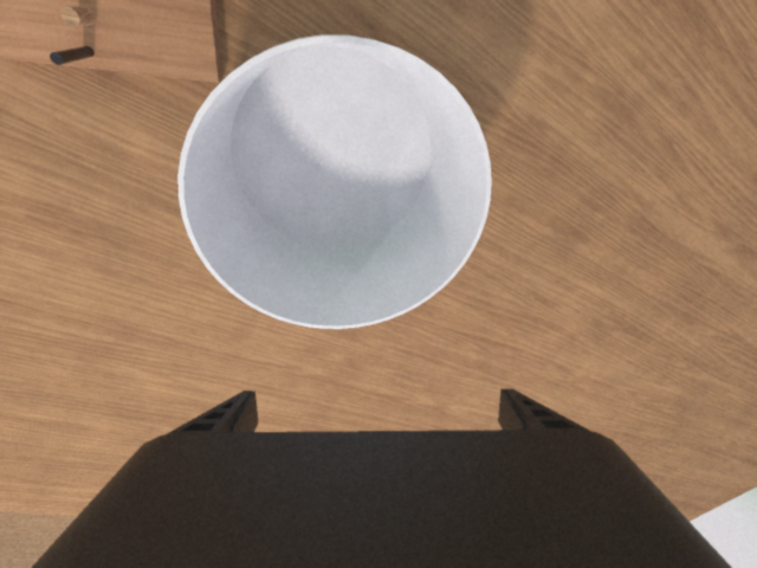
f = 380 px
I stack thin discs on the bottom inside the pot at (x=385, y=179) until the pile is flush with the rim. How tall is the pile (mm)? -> 104 millimetres
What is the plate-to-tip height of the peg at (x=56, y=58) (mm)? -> 39 millimetres
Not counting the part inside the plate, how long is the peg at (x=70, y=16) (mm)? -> 22 millimetres
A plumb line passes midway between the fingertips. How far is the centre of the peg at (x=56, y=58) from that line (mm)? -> 193 millimetres
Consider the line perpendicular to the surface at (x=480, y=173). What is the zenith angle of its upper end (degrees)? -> 88 deg
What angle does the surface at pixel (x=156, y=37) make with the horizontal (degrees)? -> 0 deg
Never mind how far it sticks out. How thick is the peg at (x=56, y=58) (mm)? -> 6 millimetres
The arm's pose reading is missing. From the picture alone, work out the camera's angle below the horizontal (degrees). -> 52 deg
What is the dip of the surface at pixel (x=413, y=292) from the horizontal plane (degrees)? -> 88 deg
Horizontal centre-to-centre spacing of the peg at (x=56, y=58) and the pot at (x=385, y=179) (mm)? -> 174 millimetres
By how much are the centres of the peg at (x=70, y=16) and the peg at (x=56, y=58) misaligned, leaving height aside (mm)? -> 20 millimetres
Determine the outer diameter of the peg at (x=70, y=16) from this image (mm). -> 9 millimetres
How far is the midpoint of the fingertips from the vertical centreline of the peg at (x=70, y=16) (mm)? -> 199 millimetres
